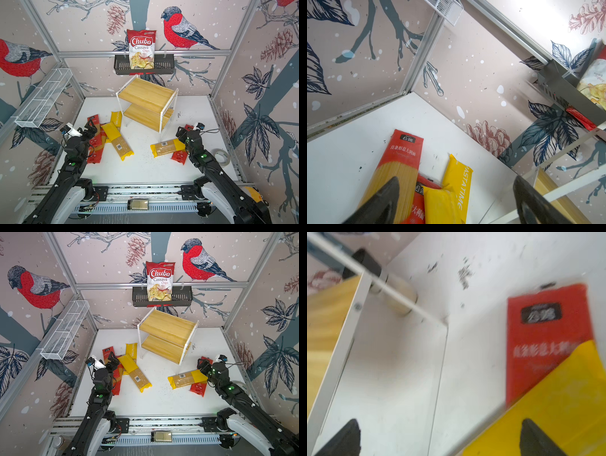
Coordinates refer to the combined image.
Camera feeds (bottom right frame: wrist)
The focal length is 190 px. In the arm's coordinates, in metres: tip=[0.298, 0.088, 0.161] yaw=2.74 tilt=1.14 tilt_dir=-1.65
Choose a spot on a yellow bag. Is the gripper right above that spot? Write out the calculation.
Yellow bag: pixel (568, 416)
Spot straight below the gripper: (511, 436)
Gap right in the image ≈ 0.050 m
Gap up in the image ≈ 0.010 m
Image right, in the arm's axes = (cos(yaw), sin(yaw)) = (cos(2.74), sin(2.74)) = (-0.920, 0.391)
Image up, in the arm's axes = (-sin(yaw), cos(yaw)) = (-0.391, -0.920)
Move = gap right × image right + gap up × image up = 0.050 × (-0.920, 0.391) + 0.010 × (-0.391, -0.920) = (-0.050, 0.010) m
Goal = tip + move = (0.298, 0.088) + (-0.050, 0.010) = (0.248, 0.098) m
Length of the move = √((-0.050)² + 0.010²) = 0.051 m
Lined up (within 0.02 m)? 0.051 ≥ 0.02, so no
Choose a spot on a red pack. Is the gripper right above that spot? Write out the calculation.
Red pack: pixel (547, 338)
Spot straight below the gripper: (511, 436)
Gap right in the image ≈ 0.051 m
Gap up in the image ≈ 0.082 m
Image right, in the arm's axes = (cos(yaw), sin(yaw)) = (cos(2.74), sin(2.74)) = (-0.920, 0.391)
Image up, in the arm's axes = (-sin(yaw), cos(yaw)) = (-0.391, -0.920)
Move = gap right × image right + gap up × image up = 0.051 × (-0.920, 0.391) + 0.082 × (-0.391, -0.920) = (-0.079, -0.055) m
Goal = tip + move = (0.298, 0.088) + (-0.079, -0.055) = (0.219, 0.033) m
Length of the move = √((-0.079)² + (-0.055)²) = 0.096 m
Lined up (within 0.02 m)? 0.096 ≥ 0.02, so no
